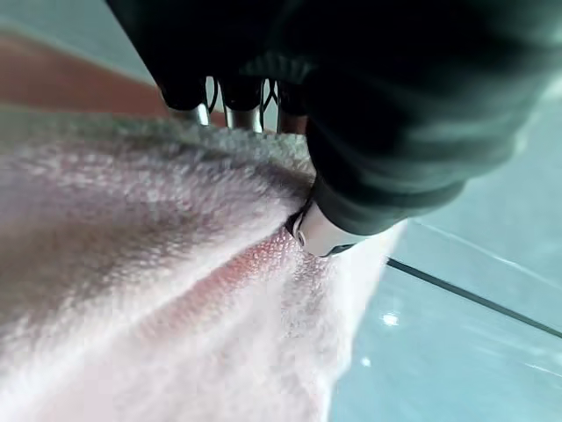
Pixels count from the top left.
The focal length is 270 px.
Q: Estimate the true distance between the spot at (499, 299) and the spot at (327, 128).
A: Approximately 0.379 m
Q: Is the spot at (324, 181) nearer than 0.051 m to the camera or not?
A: No
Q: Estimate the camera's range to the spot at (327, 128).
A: Approximately 0.061 m
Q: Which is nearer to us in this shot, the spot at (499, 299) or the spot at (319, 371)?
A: The spot at (319, 371)
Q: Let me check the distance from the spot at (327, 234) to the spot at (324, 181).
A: Approximately 0.022 m
